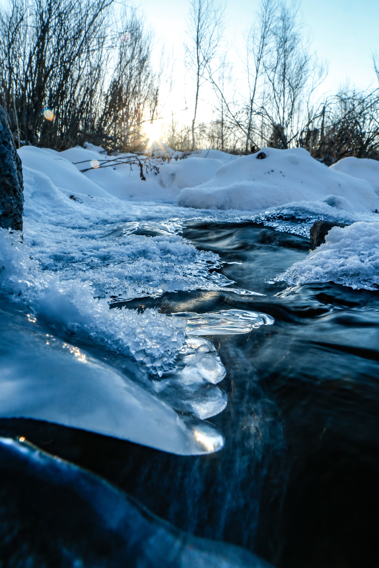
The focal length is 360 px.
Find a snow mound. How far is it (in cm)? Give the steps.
Position in the image: (59, 171)
Edge pixels: (20, 148), (108, 196)
Apparent size = sqrt((108 - 20)**2 + (196 - 148)**2) = 100 px
True size ~ 47.1 cm
Distance from the camera = focal length * true size / apparent size = 360 * 47.1 / 100 = 169.6 cm
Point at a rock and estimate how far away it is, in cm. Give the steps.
Position in the image: (321, 232)
Edge pixels: (310, 241), (335, 221)
Apparent size = sqrt((335 - 310)**2 + (241 - 221)**2) = 32 px
True size ~ 9.4 cm
Distance from the camera = focal length * true size / apparent size = 360 * 9.4 / 32 = 105.8 cm
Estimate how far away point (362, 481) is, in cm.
40.3
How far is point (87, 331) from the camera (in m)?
0.521
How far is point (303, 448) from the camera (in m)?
0.429
